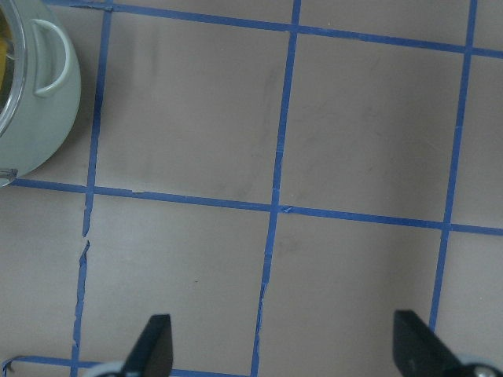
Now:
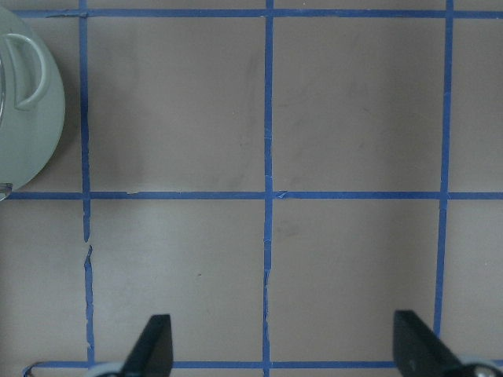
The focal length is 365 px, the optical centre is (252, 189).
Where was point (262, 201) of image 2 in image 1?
[267, 213]
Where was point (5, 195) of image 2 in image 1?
[8, 180]
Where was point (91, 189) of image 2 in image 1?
[96, 184]
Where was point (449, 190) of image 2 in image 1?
[451, 221]
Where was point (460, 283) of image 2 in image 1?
[454, 314]
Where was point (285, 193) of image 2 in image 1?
[291, 208]
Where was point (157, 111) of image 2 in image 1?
[172, 113]
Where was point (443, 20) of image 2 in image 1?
[462, 55]
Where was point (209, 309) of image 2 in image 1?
[202, 318]
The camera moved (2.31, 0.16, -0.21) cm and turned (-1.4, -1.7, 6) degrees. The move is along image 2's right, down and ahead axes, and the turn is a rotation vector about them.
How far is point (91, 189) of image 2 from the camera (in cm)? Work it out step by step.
In image 1: (96, 184)
Lens distortion: small
Corrected for the turn = (96, 184) rotated by (1.4, 1.7, -6) degrees = (108, 191)
Parallax in x = 108 - 91 = 17 px
Pixels from centre = 108 - 252 = -144 px
Depth = (focal length × move right - pixels from centre × move ahead) / parallax = (365 × 2.31 - (-144) × (-0.21)) / 17 = (843.15 - 30.24) / 17 = 812.91 / 17 = 47.8 cm
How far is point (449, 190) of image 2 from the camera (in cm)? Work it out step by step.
In image 1: (451, 221)
Lens distortion: small
Corrected for the turn = (451, 221) rotated by (1.4, 1.7, -6) degrees = (467, 191)
Parallax in x = 467 - 449 = 18 px
Pixels from centre = 467 - 252 = 215 px
Depth = (focal length × move right - pixels from centre × move ahead) / parallax = (365 × 2.31 - 215 × (-0.21)) / 18 = (843.15 - (-45.15)) / 18 = 888.3 / 18 = 49.3 cm
